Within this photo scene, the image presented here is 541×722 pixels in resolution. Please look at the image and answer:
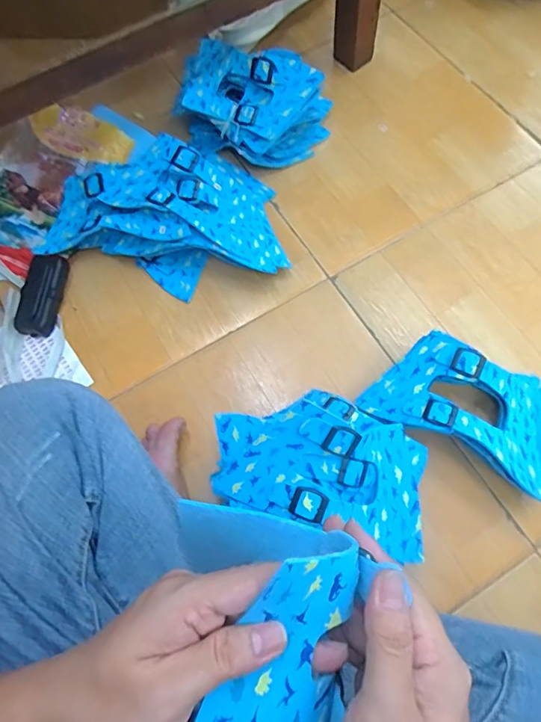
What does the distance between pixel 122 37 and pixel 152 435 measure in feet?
1.536

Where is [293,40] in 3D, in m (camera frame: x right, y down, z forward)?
(0.040, -0.563, 0.840)

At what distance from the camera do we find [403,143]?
0.745 m

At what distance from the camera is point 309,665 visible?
231 millimetres

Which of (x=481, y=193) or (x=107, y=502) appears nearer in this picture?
(x=107, y=502)

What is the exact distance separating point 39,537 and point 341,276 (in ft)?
1.544

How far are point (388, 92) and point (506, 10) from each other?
277 mm

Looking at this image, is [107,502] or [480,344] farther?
[480,344]

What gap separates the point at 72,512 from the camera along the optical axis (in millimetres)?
345

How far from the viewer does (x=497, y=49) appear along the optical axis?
2.647ft

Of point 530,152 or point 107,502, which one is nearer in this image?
point 107,502

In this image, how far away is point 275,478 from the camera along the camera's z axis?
1.487 ft

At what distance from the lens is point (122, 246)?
651mm

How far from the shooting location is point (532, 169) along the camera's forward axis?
0.709 m

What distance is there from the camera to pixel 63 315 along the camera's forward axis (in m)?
0.642

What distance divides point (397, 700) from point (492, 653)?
19.8cm

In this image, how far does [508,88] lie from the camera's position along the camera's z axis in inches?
30.48

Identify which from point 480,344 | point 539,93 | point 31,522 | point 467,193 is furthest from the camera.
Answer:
point 539,93

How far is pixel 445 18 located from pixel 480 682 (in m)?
0.973

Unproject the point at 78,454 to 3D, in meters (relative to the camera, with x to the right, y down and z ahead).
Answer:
(-0.144, 0.070, 0.359)

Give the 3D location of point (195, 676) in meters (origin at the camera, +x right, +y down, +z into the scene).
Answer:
(-0.032, 0.136, 0.206)

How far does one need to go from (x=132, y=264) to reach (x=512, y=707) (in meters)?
0.619

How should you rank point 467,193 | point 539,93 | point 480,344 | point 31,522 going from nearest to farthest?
1. point 31,522
2. point 480,344
3. point 467,193
4. point 539,93
